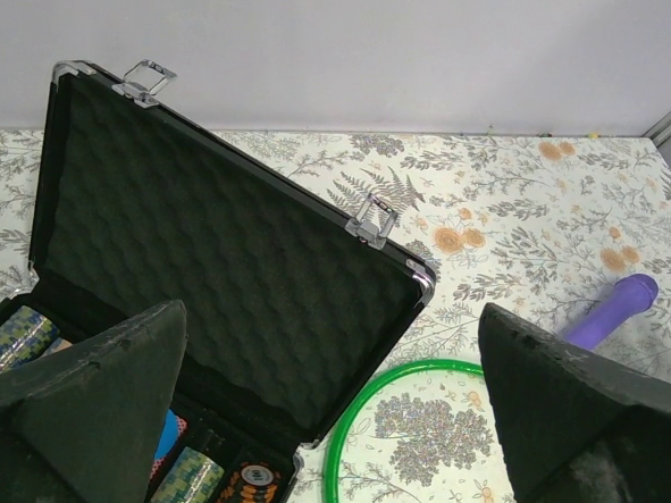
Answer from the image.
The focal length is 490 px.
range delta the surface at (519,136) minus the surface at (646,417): 715 mm.
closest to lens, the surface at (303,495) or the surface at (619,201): The surface at (303,495).
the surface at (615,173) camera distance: 807 mm.
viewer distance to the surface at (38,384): 82 mm.
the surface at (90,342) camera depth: 106 mm.
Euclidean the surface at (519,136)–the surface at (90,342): 789 mm.
